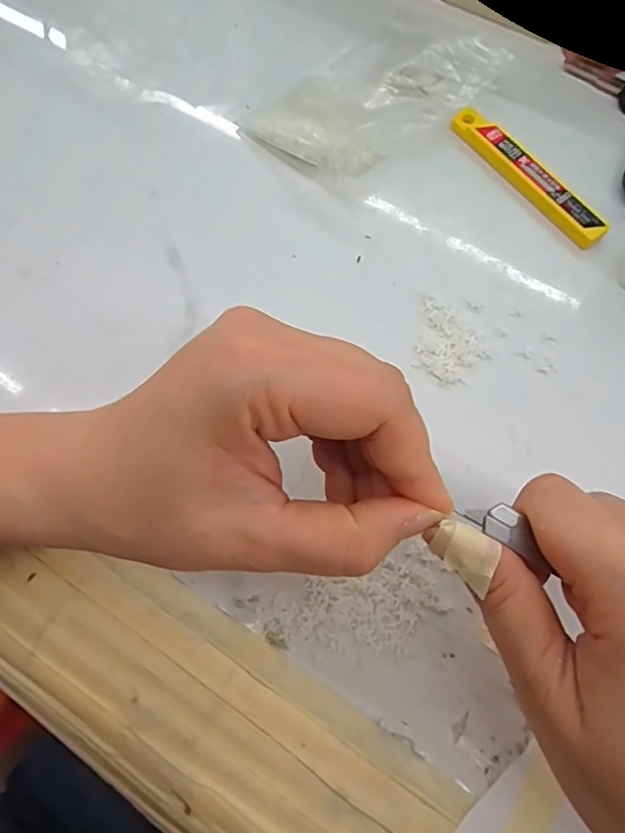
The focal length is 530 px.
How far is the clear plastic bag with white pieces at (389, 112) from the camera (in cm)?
29.7
